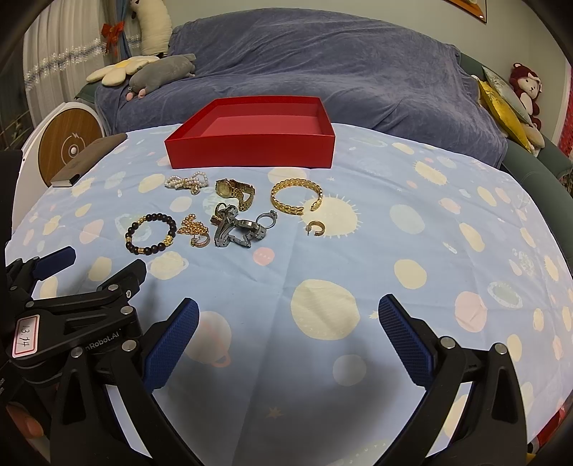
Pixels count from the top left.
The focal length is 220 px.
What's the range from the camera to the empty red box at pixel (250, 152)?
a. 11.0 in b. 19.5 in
a

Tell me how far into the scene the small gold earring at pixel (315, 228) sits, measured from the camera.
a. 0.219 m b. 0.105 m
a

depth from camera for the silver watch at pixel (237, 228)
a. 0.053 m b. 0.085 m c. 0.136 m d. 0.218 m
d

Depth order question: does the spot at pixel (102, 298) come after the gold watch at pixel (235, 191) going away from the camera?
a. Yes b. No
b

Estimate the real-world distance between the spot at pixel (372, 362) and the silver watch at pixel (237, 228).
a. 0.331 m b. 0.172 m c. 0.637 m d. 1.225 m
b

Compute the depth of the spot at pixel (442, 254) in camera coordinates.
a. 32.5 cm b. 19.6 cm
b

